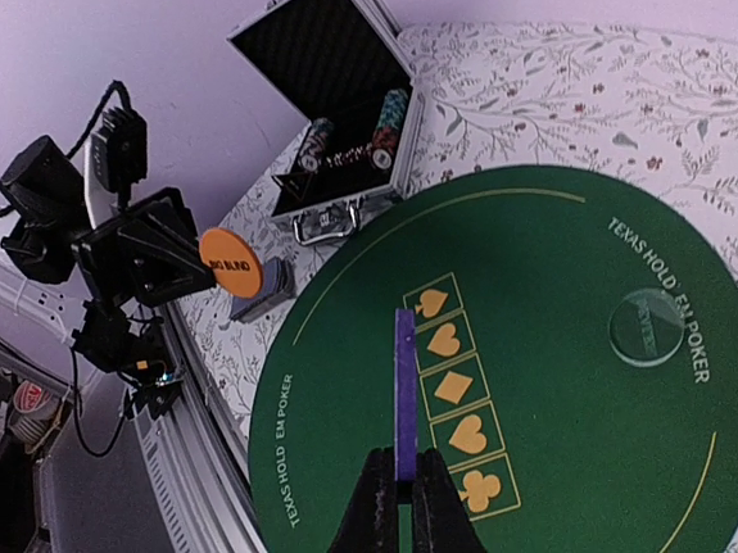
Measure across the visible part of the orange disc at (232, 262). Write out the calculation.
Actual span: about 4.7 cm
Endpoints: (210, 230), (254, 295)
Span in the image = sqrt((254 - 210)^2 + (295 - 230)^2) = 78 px
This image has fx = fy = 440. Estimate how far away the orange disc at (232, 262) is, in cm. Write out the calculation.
Depth = focal length * actual span / span in the image = 440 * 4.7 / 78 = 26.5 cm
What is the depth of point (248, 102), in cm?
77.0
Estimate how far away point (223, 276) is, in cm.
25.6
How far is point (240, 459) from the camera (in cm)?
42.0
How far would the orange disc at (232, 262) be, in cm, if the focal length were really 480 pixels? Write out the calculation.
Depth = focal length * actual span / span in the image = 480 * 4.7 / 78 = 28.9 cm
